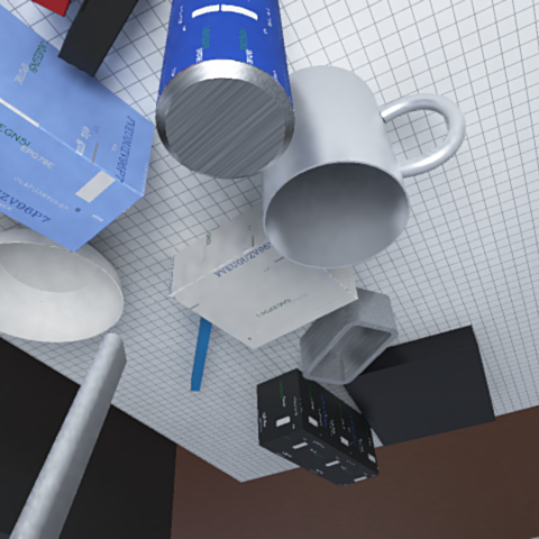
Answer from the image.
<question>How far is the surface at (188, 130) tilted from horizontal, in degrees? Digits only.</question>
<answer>0</answer>
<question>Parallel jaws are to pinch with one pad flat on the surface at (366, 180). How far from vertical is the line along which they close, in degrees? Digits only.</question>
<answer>89</answer>
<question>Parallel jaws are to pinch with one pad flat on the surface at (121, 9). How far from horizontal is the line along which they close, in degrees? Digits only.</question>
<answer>90</answer>
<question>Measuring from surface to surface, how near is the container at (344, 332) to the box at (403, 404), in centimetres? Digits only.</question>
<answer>1.5</answer>
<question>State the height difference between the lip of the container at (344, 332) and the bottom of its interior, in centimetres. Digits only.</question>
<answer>3.2</answer>
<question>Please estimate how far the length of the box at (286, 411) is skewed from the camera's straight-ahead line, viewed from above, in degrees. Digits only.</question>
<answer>33</answer>
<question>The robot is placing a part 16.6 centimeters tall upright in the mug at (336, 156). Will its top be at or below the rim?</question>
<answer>no</answer>
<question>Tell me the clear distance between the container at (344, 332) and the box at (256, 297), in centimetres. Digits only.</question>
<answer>2.9</answer>
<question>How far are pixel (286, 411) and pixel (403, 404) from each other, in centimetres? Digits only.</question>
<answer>14.4</answer>
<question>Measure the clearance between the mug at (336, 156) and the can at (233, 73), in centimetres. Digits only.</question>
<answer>3.5</answer>
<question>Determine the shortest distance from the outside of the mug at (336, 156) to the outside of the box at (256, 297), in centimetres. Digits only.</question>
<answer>2.4</answer>
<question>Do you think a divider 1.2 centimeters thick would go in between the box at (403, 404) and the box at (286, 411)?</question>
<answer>no</answer>
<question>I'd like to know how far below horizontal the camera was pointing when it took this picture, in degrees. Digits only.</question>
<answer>41</answer>
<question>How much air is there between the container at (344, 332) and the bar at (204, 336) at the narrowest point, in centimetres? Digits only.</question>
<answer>9.2</answer>
